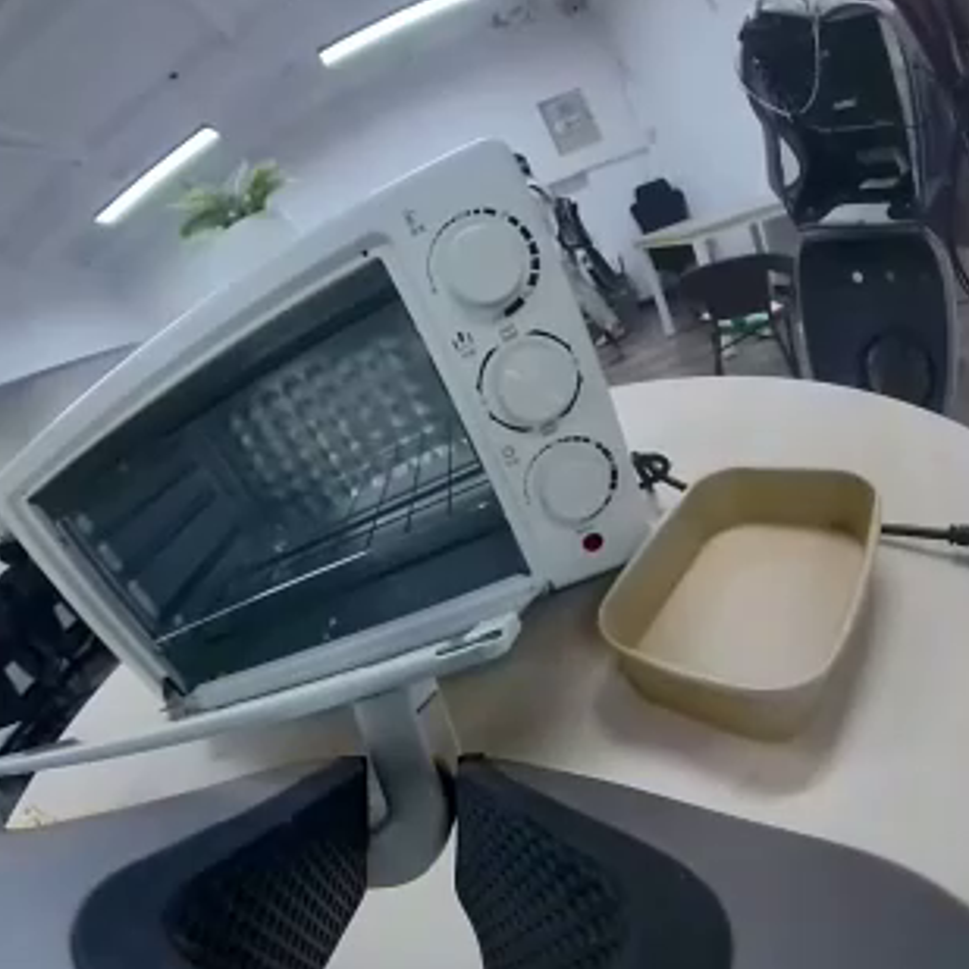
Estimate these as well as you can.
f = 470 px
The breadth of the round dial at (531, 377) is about 50 millimeters.
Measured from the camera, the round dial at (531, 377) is 230 millimeters away.
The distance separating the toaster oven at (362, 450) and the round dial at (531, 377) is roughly 321 millimeters.
